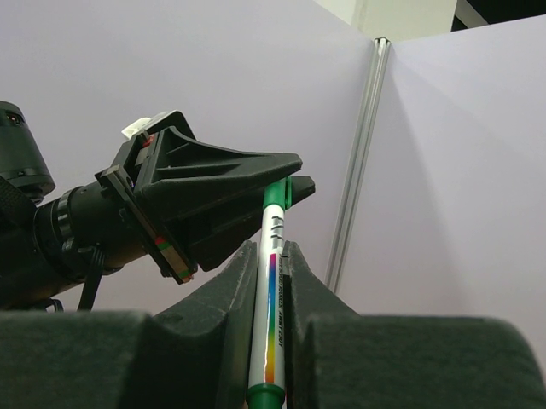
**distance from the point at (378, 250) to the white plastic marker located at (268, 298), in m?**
0.783

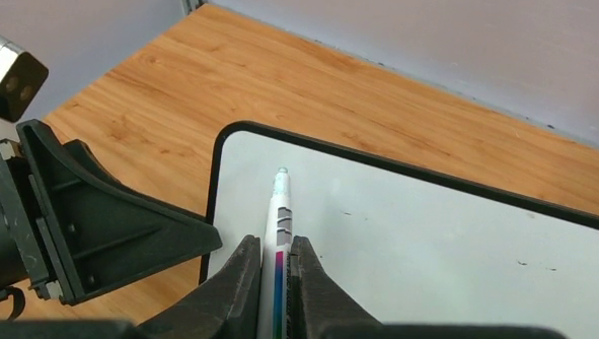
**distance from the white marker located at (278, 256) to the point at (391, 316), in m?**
0.138

